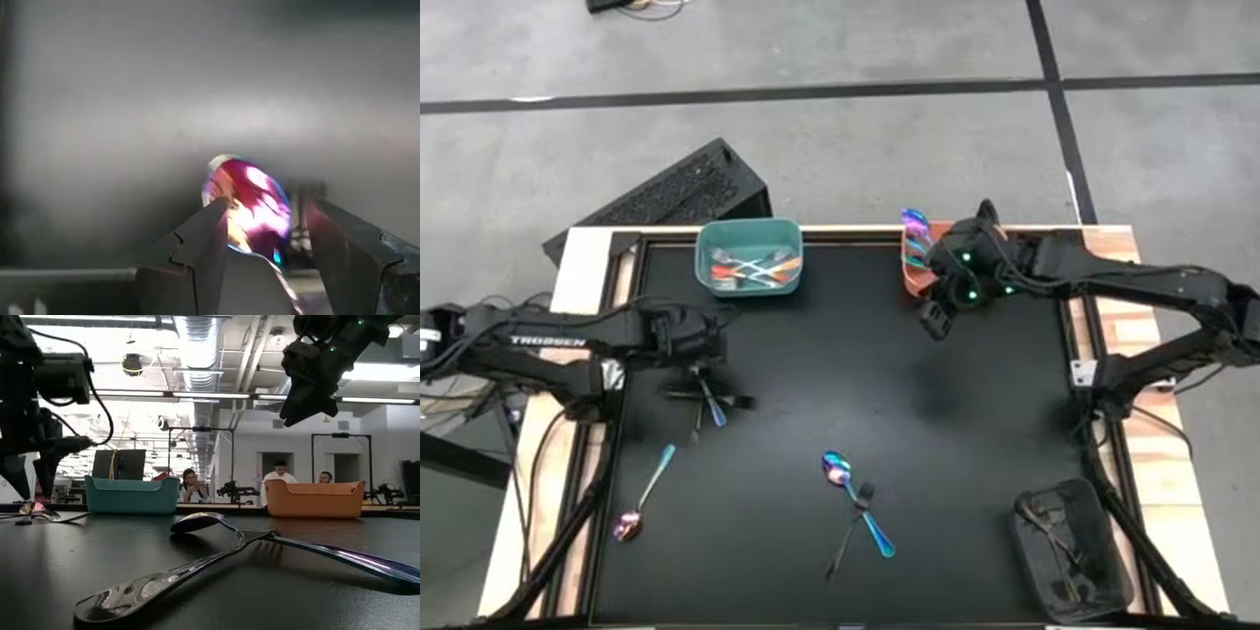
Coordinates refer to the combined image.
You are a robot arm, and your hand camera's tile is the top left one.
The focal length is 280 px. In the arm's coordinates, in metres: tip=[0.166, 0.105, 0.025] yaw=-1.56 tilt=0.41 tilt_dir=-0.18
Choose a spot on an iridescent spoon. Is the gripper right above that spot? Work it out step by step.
Iridescent spoon: pixel (248, 206)
Spot straight below the gripper: (262, 205)
Offset right in the picture ≈ -0.006 m
Offset up in the picture ≈ 0.000 m
Picture right, in the arm's axes = (cos(yaw), sin(yaw)) = (cos(-1.56), sin(-1.56)) = (0.011, -1.000)
Picture up, in the arm's axes = (-sin(yaw), cos(yaw)) = (1.000, 0.011)
Move = offset right * picture right + offset up * picture up = -0.006 * (0.011, -1.000) + 0.000 * (1.000, 0.011) = (0.000, 0.006) m
New position = tip + move = (0.166, 0.105) + (0.000, 0.006) = (0.166, 0.111) m
Distance to move = sqrt(0.000^2 + 0.006^2) = 0.006 m
Lined up (within 0.02 m)? 0.006 < 0.02, so yes
